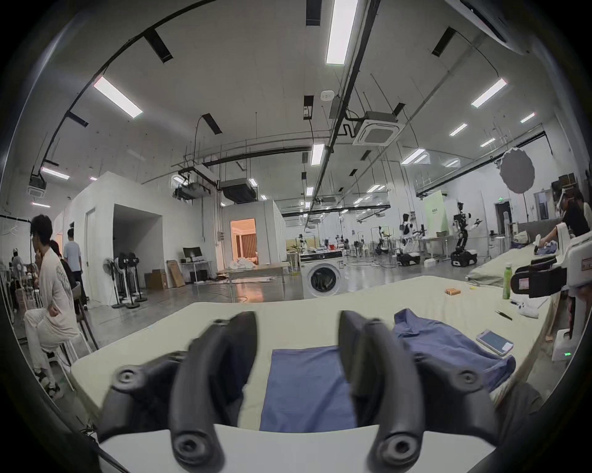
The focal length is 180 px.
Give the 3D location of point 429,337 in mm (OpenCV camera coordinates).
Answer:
(474, 359, 432)

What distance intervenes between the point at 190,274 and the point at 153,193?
311.1 cm

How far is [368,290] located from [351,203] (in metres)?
8.929

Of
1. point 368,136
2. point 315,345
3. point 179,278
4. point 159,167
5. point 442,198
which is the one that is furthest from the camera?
point 159,167

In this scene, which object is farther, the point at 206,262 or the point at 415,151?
the point at 206,262

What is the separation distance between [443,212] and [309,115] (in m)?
5.423

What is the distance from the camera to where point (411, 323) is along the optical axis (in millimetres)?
540

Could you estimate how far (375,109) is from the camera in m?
4.643

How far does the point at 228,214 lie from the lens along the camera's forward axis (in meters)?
7.393

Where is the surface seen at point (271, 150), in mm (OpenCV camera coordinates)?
(-753, -2605, 4822)

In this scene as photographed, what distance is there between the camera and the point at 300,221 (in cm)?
906.4

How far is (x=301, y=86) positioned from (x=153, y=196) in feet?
18.223

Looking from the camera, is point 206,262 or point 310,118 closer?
point 310,118

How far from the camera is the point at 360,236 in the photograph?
877.4 cm

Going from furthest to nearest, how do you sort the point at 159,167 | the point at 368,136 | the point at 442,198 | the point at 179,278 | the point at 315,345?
1. the point at 159,167
2. the point at 179,278
3. the point at 442,198
4. the point at 368,136
5. the point at 315,345

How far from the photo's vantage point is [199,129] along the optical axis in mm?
4884

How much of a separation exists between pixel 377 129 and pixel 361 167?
668.1cm

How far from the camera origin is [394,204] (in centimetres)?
692.5

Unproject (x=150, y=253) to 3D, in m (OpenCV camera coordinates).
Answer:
(-4.821, 0.558, 4.466)

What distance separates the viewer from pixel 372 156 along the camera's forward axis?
26.739 feet

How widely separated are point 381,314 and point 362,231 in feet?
28.075

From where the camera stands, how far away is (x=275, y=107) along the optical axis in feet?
15.217

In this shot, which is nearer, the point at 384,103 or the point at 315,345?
the point at 315,345
